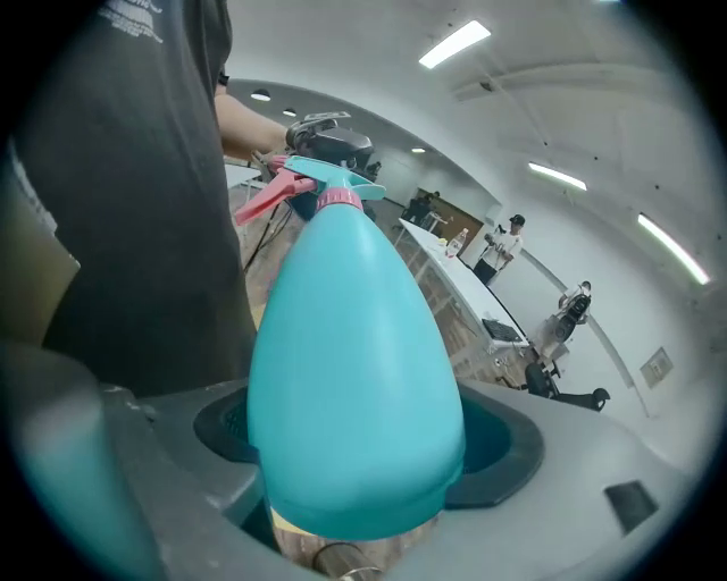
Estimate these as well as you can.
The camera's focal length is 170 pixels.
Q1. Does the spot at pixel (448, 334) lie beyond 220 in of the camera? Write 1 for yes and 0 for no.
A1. 0

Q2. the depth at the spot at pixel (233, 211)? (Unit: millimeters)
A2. 2491 mm

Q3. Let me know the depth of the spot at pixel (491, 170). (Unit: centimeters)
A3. 390.9 cm

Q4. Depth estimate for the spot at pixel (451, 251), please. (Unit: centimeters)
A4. 138.1 cm

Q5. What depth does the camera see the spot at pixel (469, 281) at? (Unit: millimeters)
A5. 1409 mm

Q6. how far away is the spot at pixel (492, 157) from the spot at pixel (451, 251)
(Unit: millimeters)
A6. 5206 mm

